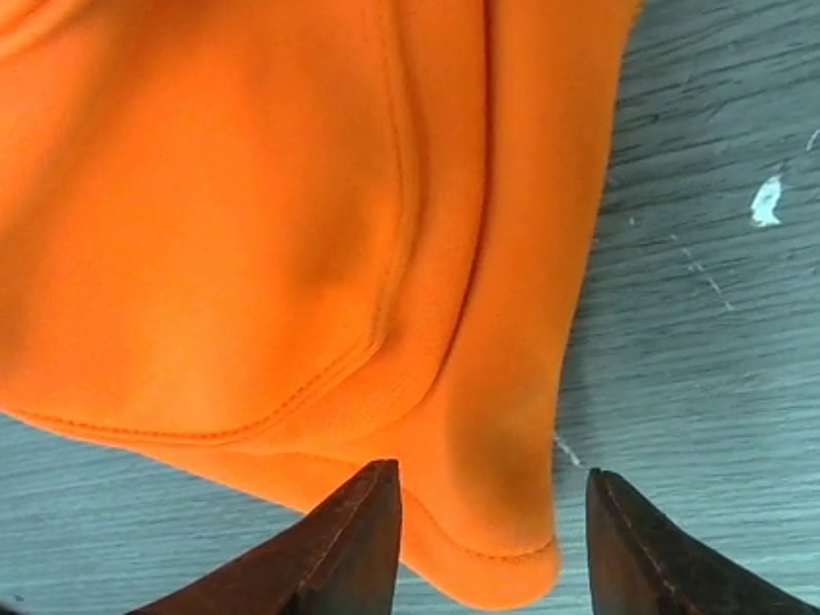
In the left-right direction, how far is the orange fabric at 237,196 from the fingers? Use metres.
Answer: left 0.045 metres
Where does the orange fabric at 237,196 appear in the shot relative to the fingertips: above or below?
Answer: above
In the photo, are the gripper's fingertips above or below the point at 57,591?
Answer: above
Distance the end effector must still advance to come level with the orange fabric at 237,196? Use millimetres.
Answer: 32 millimetres
